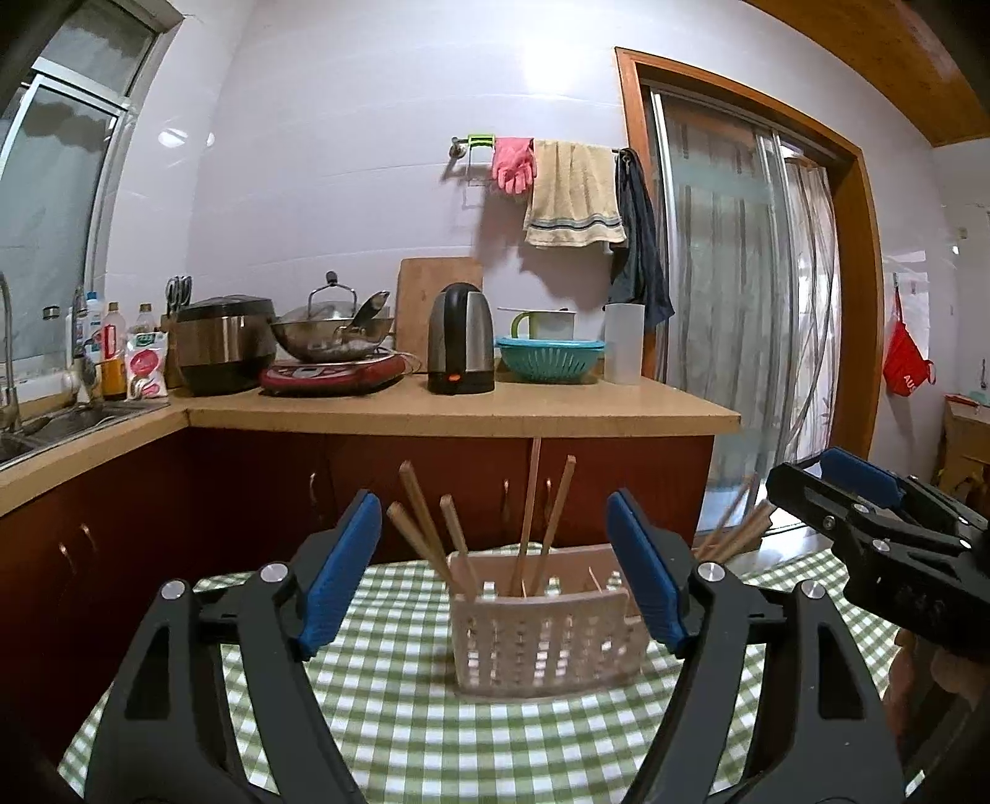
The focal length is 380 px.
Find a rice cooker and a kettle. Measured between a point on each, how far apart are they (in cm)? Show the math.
Rice cooker: pixel (223, 346), depth ≈ 74.2 cm
Kettle: pixel (461, 341), depth ≈ 76.6 cm
Difference in the image plane ≈ 58.3 cm
Depth difference = 76.6 - 74.2 = 2.4 cm
Straight-line distance = √(difference in the image plane² + depth difference²) = √(58.3² + 2.4²) = 58.3 cm
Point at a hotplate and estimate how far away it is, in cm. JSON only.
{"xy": [332, 377], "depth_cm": 73.7}
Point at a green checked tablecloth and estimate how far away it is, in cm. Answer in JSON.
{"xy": [396, 710], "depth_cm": 25.7}
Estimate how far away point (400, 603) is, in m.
0.42
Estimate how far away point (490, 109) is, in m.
1.03
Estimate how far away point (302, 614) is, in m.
0.07
